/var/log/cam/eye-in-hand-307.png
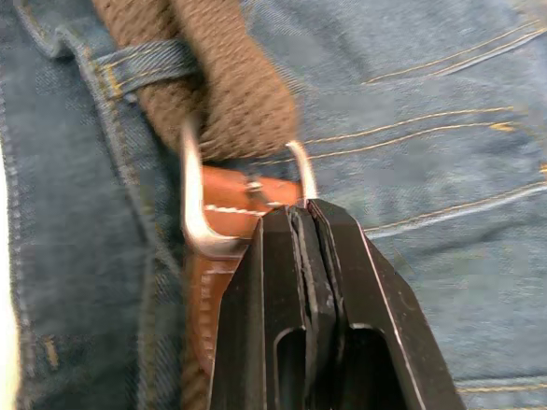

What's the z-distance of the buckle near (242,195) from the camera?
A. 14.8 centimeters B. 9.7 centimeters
B. 9.7 centimeters

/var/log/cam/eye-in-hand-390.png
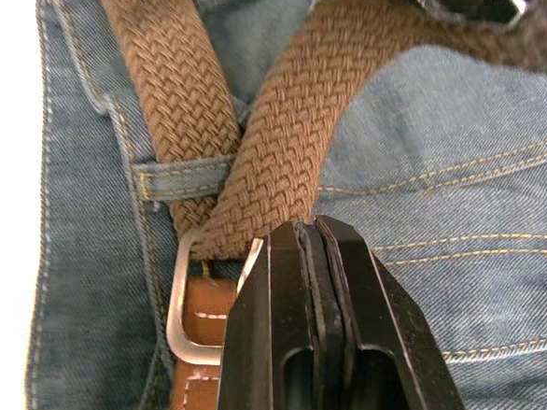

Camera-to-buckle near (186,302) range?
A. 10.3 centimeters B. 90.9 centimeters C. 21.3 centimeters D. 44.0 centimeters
A. 10.3 centimeters

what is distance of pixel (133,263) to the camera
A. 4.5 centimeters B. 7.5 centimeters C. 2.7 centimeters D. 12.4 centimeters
D. 12.4 centimeters

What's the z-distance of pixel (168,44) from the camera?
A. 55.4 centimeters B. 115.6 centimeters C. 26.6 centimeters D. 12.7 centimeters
D. 12.7 centimeters

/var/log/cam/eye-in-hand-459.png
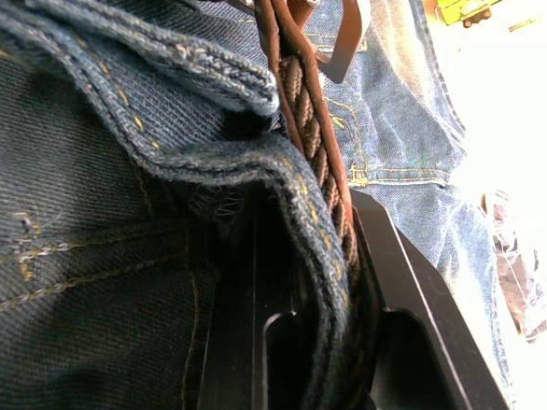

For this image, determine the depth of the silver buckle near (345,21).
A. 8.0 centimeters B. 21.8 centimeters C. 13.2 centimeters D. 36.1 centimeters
A. 8.0 centimeters

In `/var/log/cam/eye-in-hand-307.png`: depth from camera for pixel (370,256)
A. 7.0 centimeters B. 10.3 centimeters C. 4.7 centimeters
A. 7.0 centimeters

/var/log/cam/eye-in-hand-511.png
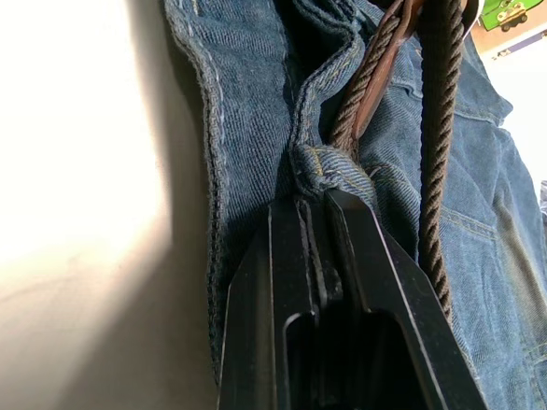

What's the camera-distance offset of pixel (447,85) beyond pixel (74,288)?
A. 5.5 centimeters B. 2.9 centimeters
B. 2.9 centimeters

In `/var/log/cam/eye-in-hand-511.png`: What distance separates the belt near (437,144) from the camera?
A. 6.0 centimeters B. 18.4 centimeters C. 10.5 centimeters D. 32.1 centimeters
C. 10.5 centimeters

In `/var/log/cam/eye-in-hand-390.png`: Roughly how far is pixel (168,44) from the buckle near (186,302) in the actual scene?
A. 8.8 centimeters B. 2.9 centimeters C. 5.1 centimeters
A. 8.8 centimeters

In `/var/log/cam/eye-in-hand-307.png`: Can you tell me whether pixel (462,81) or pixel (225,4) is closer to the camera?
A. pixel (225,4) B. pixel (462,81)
A. pixel (225,4)

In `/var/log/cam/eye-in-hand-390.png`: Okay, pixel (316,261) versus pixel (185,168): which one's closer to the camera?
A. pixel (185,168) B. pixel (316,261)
B. pixel (316,261)

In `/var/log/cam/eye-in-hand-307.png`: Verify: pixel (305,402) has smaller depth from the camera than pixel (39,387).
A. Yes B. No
A. Yes

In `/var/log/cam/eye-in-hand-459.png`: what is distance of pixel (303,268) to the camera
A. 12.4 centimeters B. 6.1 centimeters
B. 6.1 centimeters

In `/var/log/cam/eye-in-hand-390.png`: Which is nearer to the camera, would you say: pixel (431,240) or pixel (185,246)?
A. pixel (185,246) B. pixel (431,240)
A. pixel (185,246)

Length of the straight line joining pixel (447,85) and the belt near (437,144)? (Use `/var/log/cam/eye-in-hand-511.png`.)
1.8 centimeters

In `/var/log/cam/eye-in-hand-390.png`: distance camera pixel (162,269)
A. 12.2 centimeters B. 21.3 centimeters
A. 12.2 centimeters

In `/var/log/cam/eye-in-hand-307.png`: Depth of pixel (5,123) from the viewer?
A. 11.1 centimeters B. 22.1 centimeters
A. 11.1 centimeters

